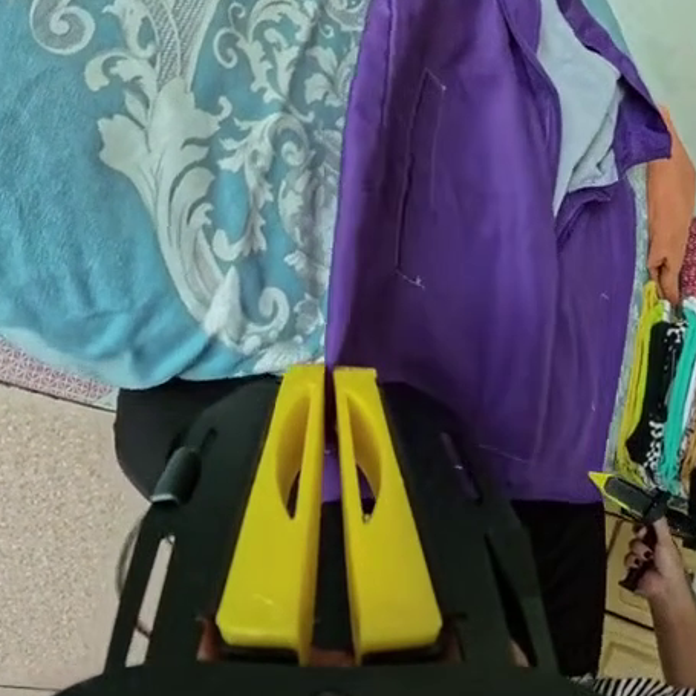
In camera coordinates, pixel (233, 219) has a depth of 190 millimeters.
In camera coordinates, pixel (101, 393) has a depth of 581 millimeters.
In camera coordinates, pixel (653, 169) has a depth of 710 millimeters.
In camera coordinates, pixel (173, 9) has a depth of 163 millimeters.
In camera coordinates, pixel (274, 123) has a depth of 200 millimeters.
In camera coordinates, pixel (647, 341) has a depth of 681 millimeters.
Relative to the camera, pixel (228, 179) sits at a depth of 190 millimeters.
